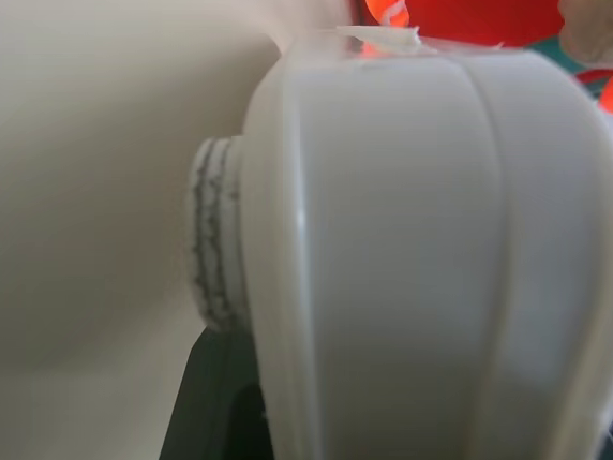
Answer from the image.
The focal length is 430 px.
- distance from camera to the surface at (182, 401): 7 centimetres.
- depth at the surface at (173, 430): 6 centimetres.
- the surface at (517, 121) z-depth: 5 centimetres.
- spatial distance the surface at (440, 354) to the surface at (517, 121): 3 centimetres.
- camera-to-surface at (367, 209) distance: 5 centimetres.
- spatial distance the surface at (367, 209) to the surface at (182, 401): 4 centimetres.
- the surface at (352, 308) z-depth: 5 centimetres.
